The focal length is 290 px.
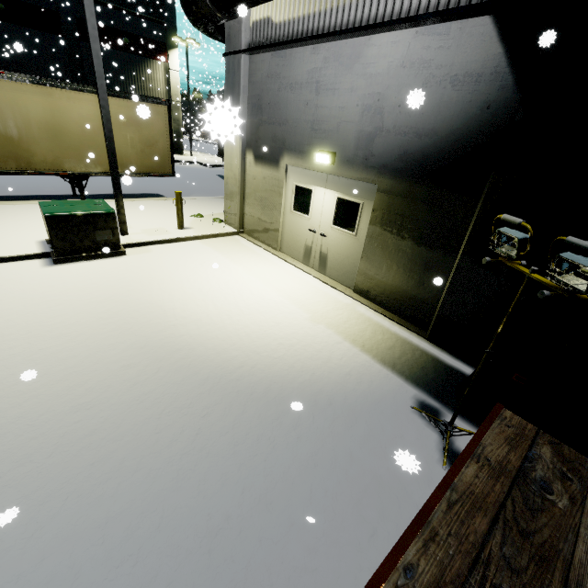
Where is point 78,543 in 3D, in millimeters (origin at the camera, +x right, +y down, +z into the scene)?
(-1793, 2076, 2447)

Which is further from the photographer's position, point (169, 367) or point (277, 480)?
point (169, 367)

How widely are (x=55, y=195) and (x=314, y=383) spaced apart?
47.0 feet

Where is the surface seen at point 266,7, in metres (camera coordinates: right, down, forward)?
(-0.66, -6.99, 7.18)

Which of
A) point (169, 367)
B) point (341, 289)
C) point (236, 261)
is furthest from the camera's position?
point (236, 261)

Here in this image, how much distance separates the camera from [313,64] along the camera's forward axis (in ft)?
21.4

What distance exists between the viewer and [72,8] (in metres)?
22.6

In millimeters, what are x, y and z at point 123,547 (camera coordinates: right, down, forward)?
(-1423, 2114, 2455)

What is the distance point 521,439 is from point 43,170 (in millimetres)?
13771

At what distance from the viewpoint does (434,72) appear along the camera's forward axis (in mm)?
4809

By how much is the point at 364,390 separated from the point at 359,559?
80.3 inches

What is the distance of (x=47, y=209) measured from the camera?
661 cm

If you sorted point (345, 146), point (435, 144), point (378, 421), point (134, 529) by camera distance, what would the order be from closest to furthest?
point (134, 529)
point (378, 421)
point (435, 144)
point (345, 146)

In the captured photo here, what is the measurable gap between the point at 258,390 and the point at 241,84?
8.41 meters

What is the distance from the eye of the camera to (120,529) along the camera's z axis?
2.56 m

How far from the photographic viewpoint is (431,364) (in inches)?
201

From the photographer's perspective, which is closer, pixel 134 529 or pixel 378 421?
pixel 134 529

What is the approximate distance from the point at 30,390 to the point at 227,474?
2.77 meters

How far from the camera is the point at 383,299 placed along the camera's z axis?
6555mm

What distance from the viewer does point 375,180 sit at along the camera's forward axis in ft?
19.8

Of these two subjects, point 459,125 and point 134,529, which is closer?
point 134,529

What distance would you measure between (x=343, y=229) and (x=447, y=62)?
3.43 metres

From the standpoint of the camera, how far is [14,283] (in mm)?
5852
